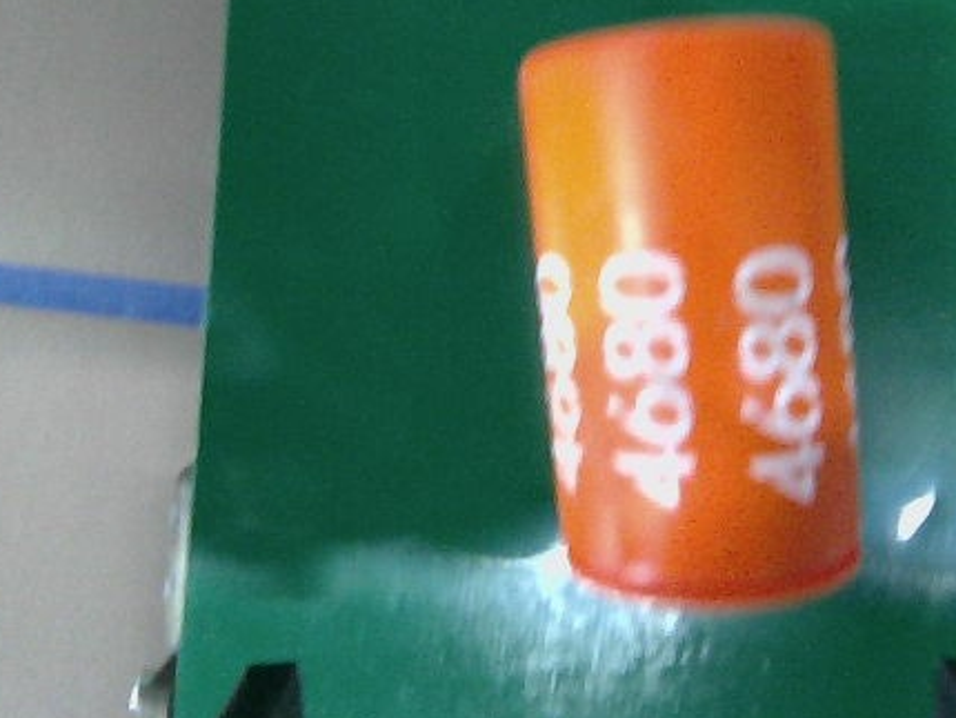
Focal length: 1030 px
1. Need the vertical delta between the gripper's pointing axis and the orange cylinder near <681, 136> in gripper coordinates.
up 8.2 cm
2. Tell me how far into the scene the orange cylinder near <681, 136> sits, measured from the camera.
13.9 cm
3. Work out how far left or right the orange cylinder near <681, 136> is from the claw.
right 0.6 cm
